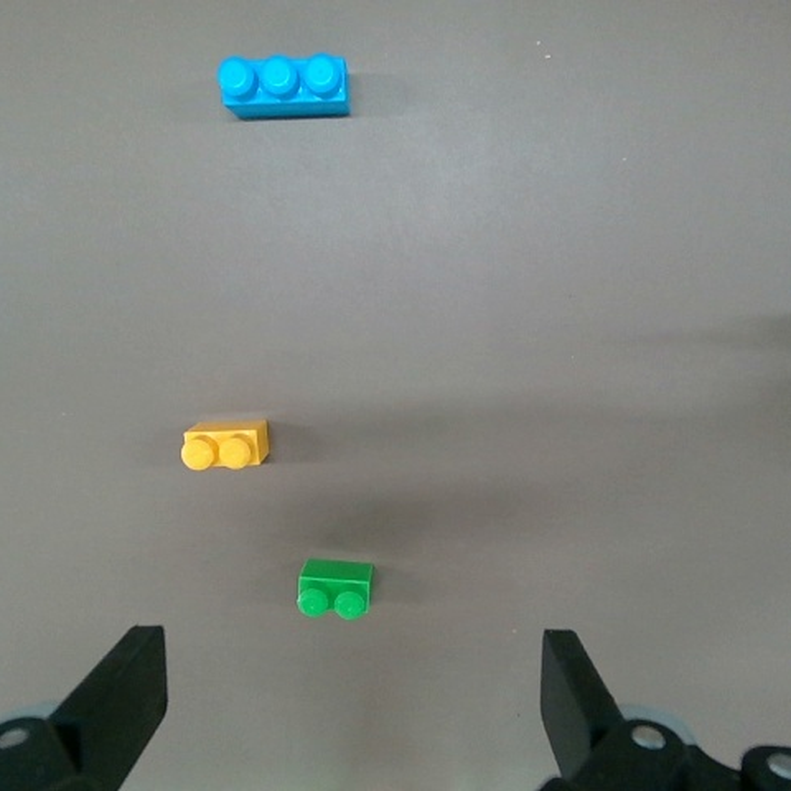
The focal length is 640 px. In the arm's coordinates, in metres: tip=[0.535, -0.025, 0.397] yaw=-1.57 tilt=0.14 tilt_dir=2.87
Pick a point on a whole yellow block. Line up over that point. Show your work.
Whole yellow block: at (233, 445)
Where the gripper would land: (402, 371)
Gap right in the image ~ -0.137 m
Gap up in the image ~ -0.050 m
Image right, in the arm's axes = (cos(yaw), sin(yaw)) = (cos(-1.57), sin(-1.57)) = (0.001, -1.000)
Image up, in the arm's axes = (-sin(yaw), cos(yaw)) = (1.000, 0.001)
Move = gap right * image right + gap up * image up = -0.137 * (0.001, -1.000) + (-0.050) * (1.000, 0.001) = (-0.050, 0.137) m
Goal = tip + move = (0.535, -0.025) + (-0.050, 0.137) = (0.485, 0.112) m
Distance to move = sqrt((-0.050)**2 + 0.137**2) = 0.146 m
Lined up to begin with (within 0.02 m)? 0.146 >= 0.02, so no
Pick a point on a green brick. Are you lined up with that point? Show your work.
Green brick: at (335, 585)
Where the gripper would land: (402, 371)
Gap right in the image ~ -0.061 m
Gap up in the image ~ -0.184 m
Image right, in the arm's axes = (cos(yaw), sin(yaw)) = (cos(-1.57), sin(-1.57)) = (0.001, -1.000)
Image up, in the arm's axes = (-sin(yaw), cos(yaw)) = (1.000, 0.001)
Move = gap right * image right + gap up * image up = -0.061 * (0.001, -1.000) + (-0.184) * (1.000, 0.001) = (-0.184, 0.061) m
Goal = tip + move = (0.535, -0.025) + (-0.184, 0.061) = (0.351, 0.036) m
Distance to move = sqrt((-0.184)**2 + 0.061**2) = 0.194 m
Lined up (within 0.02 m)? 0.194 >= 0.02, so no
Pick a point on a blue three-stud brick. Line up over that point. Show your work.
Blue three-stud brick: at (280, 86)
Where the gripper would land: (402, 371)
Gap right in the image ~ -0.085 m
Gap up in the image ~ 0.224 m
Image right, in the arm's axes = (cos(yaw), sin(yaw)) = (cos(-1.57), sin(-1.57)) = (0.001, -1.000)
Image up, in the arm's axes = (-sin(yaw), cos(yaw)) = (1.000, 0.001)
Move = gap right * image right + gap up * image up = -0.085 * (0.001, -1.000) + 0.224 * (1.000, 0.001) = (0.224, 0.085) m
Goal = tip + move = (0.535, -0.025) + (0.224, 0.085) = (0.759, 0.060) m
Distance to move = sqrt(0.224**2 + 0.085**2) = 0.240 m
Lined up to begin with (within 0.02 m)? 0.240 >= 0.02, so no
